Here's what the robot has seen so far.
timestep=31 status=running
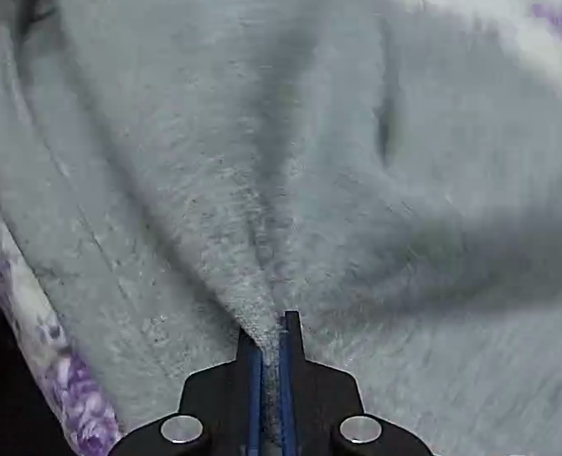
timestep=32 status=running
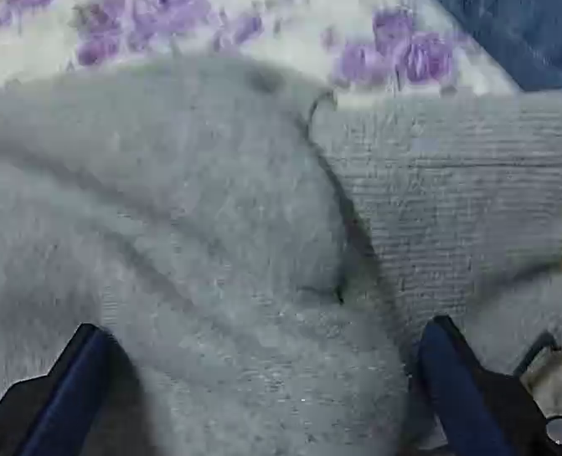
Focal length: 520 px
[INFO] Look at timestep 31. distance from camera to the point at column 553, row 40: 10.6 in
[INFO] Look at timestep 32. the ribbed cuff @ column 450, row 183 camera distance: 4.7 in
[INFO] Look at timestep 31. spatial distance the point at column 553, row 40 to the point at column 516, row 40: 1.1 in
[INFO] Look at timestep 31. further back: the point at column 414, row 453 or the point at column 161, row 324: the point at column 161, row 324
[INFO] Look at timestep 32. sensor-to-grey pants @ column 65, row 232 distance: 4.6 in
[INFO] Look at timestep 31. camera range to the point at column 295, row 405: 3.7 in
